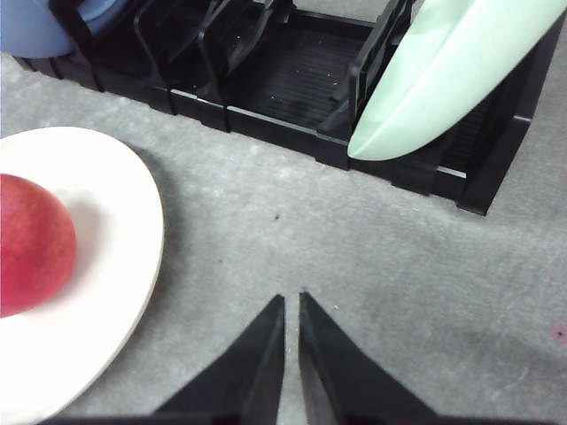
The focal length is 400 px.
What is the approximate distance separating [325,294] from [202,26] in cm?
16.3

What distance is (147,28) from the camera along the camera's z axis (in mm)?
249

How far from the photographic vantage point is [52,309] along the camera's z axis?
24.0 centimetres

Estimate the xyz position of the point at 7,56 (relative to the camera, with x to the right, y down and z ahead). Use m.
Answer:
(-0.263, -0.144, 0.370)

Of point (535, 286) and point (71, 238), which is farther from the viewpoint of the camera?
point (71, 238)

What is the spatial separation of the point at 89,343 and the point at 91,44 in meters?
0.219

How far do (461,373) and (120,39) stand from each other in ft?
1.096

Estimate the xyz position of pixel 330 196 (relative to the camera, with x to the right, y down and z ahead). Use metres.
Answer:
(0.025, -0.009, 0.248)

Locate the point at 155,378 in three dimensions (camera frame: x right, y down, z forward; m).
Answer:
(-0.072, 0.089, 0.214)

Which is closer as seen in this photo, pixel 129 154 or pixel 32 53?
pixel 129 154

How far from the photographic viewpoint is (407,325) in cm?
20.5

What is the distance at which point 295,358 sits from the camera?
206 mm

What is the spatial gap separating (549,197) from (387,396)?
0.667 feet

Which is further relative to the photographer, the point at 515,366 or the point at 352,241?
the point at 352,241

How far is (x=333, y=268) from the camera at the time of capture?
8.87 inches

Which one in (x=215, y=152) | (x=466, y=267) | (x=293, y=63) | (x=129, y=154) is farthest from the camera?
(x=293, y=63)

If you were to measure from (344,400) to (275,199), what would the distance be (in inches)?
7.41

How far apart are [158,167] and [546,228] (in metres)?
0.243

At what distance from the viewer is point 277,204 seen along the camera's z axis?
0.251 meters

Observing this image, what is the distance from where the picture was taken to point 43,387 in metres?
0.210

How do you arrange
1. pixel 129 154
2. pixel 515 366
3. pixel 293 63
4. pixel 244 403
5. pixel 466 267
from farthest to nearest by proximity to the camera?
pixel 293 63, pixel 129 154, pixel 466 267, pixel 515 366, pixel 244 403

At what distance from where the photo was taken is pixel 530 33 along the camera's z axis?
11.7cm

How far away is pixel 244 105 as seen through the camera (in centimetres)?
27.6
